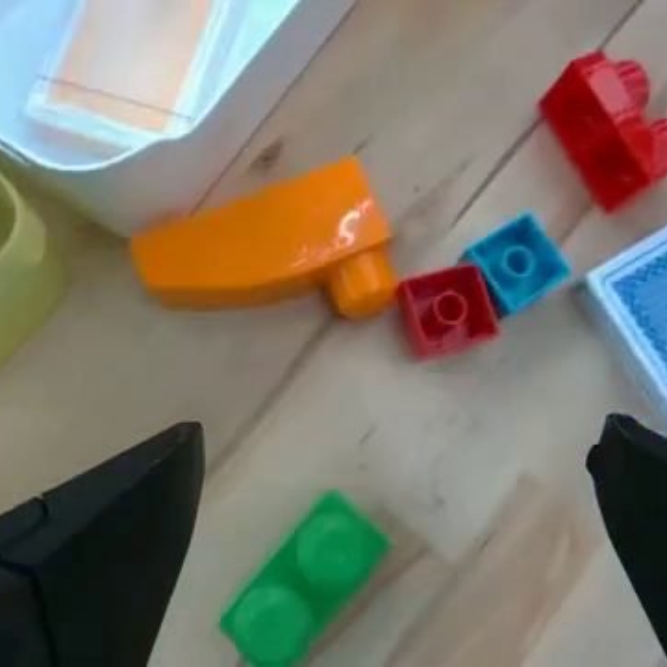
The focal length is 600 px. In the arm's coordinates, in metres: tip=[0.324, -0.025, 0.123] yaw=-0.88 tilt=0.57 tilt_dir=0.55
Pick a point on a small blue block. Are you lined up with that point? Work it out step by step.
Small blue block: at (517, 258)
Where the gripper would land: (340, 457)
Gap right in the picture ~ 0.072 m
Gap up in the picture ~ 0.081 m
Picture right, in the arm's axes = (cos(yaw), sin(yaw)) = (cos(-0.88), sin(-0.88)) = (0.637, -0.771)
Picture up, in the arm's axes = (-sin(yaw), cos(yaw)) = (0.771, 0.637)
Move = gap right * picture right + gap up * picture up = 0.072 * (0.637, -0.771) + 0.081 * (0.771, 0.637) = (0.108, -0.004) m
Target = tip + move = (0.324, -0.025) + (0.108, -0.004) = (0.432, -0.029) m
Length of the move = sqrt(0.108**2 + (-0.004)**2) = 0.108 m
Lined up (within 0.02 m)? 0.108 >= 0.02, so no
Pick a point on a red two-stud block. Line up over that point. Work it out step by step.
Red two-stud block: at (625, 151)
Where the gripper would land: (340, 457)
Gap right in the picture ~ 0.117 m
Gap up in the picture ~ 0.125 m
Picture right, in the arm's axes = (cos(yaw), sin(yaw)) = (cos(-0.88), sin(-0.88)) = (0.637, -0.771)
Picture up, in the arm's axes = (-sin(yaw), cos(yaw)) = (0.771, 0.637)
Move = gap right * picture right + gap up * picture up = 0.117 * (0.637, -0.771) + 0.125 * (0.771, 0.637) = (0.171, -0.011) m
Target = tip + move = (0.324, -0.025) + (0.171, -0.011) = (0.495, -0.036) m
Length of the move = sqrt(0.171**2 + (-0.011)**2) = 0.171 m
Lined up before moving (within 0.02 m)? 0.171 >= 0.02, so no
